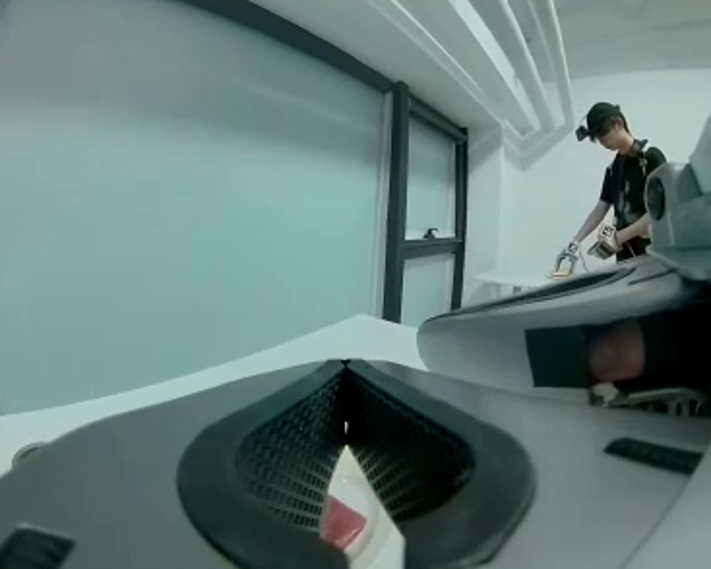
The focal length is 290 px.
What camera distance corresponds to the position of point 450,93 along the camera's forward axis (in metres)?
1.367

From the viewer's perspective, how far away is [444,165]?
6.224 feet

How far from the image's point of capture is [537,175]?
8.217ft

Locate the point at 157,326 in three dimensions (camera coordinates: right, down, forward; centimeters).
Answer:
(-58.9, 14.6, 79.3)

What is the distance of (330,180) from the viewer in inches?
46.35

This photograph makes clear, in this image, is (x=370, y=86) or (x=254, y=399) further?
(x=370, y=86)

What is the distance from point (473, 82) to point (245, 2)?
4.764 ft

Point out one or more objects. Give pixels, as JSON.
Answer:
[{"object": "red meat", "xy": [343, 523]}]

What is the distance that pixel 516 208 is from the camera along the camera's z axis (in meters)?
2.666

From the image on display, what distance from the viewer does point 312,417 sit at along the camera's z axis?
96 millimetres

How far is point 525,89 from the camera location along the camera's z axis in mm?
1590

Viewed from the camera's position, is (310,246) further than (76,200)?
Yes

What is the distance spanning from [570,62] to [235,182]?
11.018 feet

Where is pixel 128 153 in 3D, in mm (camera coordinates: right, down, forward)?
(-623, -331, 618)

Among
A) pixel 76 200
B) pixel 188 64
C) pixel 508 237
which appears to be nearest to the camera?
pixel 76 200

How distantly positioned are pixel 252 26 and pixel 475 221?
73.68 inches

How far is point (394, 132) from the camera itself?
4.381 feet

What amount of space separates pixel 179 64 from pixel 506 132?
93.47 inches
